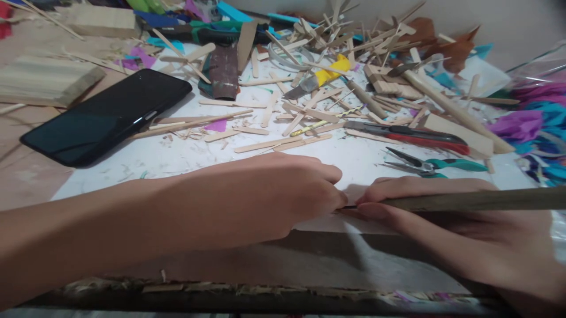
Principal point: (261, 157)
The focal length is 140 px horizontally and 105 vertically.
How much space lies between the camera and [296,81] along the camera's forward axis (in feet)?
0.760

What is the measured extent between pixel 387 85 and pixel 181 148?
0.360m

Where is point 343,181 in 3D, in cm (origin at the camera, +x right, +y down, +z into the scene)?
(9.9, 3.8, 16.9)

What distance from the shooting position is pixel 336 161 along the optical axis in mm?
179

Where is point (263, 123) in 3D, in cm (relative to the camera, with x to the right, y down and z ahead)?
(0.3, -6.1, 18.8)

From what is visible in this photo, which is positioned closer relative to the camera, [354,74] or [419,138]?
[419,138]

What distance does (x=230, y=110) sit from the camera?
0.189 m

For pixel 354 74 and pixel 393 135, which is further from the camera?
pixel 354 74

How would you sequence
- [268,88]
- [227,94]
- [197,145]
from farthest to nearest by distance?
1. [268,88]
2. [227,94]
3. [197,145]

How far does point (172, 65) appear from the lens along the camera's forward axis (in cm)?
18.6

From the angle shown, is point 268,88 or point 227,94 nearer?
point 227,94

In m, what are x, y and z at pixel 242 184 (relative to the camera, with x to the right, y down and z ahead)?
(-0.010, 0.019, 0.077)

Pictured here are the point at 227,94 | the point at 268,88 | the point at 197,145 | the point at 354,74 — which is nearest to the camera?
the point at 197,145

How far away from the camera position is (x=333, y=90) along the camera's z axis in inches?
9.12

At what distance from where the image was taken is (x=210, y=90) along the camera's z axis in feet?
0.633

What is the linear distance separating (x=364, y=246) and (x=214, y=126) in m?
0.244

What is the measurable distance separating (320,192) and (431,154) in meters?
0.277

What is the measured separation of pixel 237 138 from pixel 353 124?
0.583 ft

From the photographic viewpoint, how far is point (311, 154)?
177mm

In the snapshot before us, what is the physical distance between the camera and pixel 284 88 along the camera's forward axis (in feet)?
0.728

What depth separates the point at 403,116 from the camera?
0.248 meters

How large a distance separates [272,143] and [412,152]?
0.217 meters

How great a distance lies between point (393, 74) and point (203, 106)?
0.345m
